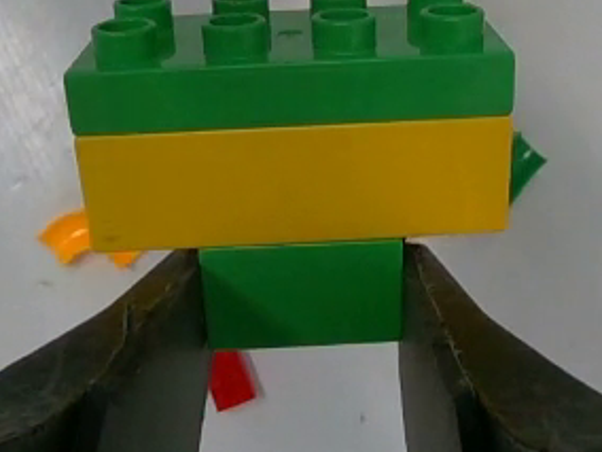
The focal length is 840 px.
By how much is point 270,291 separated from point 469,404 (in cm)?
5.8

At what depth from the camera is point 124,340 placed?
0.325 feet

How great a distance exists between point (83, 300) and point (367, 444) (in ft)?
0.418

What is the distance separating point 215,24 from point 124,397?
5.8 cm

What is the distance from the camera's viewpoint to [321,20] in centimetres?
11.7

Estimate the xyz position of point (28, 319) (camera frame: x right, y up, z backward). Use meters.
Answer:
(-0.108, -0.036, -0.339)

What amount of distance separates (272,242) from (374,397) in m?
0.225

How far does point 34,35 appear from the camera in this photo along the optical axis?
0.329 m

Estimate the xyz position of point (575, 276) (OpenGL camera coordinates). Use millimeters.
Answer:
(112, -20, -337)

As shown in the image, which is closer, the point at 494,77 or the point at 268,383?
the point at 494,77

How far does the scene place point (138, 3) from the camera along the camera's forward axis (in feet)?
0.433

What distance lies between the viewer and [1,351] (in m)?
0.340

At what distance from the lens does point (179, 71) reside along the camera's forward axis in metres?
0.114

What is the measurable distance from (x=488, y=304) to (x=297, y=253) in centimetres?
22.4

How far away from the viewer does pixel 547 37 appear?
1.080 ft

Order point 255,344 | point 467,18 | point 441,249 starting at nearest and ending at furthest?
point 467,18
point 255,344
point 441,249

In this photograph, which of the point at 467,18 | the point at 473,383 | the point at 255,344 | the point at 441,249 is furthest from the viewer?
the point at 441,249

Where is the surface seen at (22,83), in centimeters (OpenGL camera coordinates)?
(-11.0, 5.7, -33.1)

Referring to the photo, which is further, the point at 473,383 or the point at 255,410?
the point at 255,410

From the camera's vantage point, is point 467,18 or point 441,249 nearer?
point 467,18

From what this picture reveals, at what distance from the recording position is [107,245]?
0.420 ft

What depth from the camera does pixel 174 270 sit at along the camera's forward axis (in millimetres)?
128

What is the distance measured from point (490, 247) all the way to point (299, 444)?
0.110 metres
